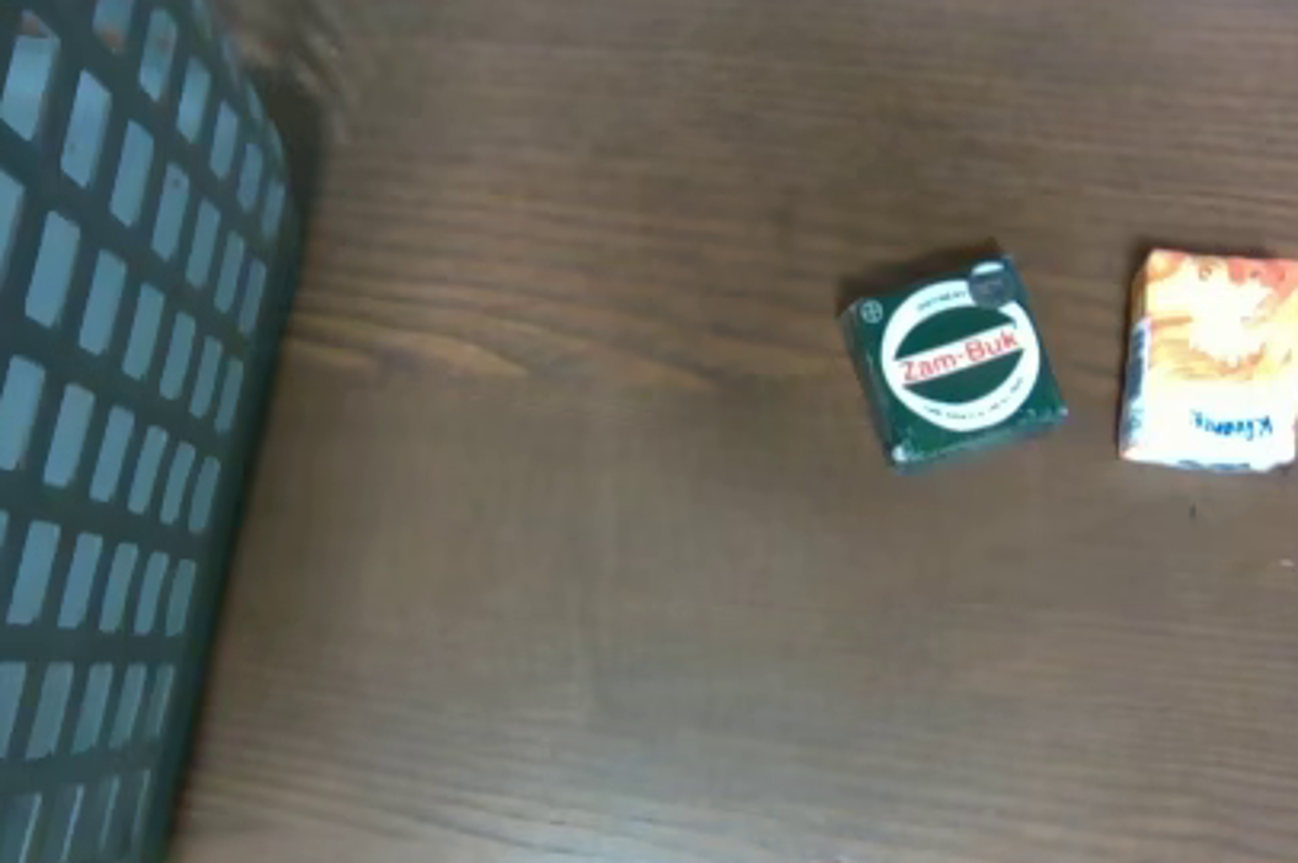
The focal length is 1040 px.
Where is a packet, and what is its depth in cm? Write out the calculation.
Location: (1210, 407)
Opposite edges: (1205, 469), (1224, 258)
Size in the image = √((1224 - 1205)² + (469 - 258)²) = 212 px
Actual size ≈ 7.6 cm
Depth = focal length × actual size / size in the image = 1040 × 7.6 / 212 = 37.3 cm
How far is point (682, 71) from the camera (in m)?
0.419
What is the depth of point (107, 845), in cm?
33.0
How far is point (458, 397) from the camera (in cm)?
40.8
